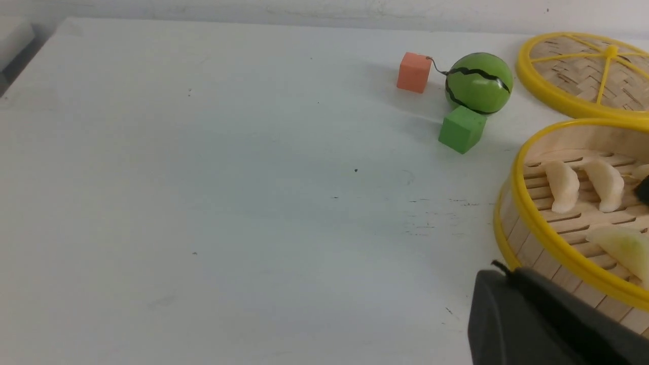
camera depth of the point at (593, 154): 19 in
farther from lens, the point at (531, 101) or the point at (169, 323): the point at (531, 101)
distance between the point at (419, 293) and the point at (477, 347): 11 in
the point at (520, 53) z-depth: 25 in
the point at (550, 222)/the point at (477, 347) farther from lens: the point at (550, 222)
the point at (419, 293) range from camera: 15 in
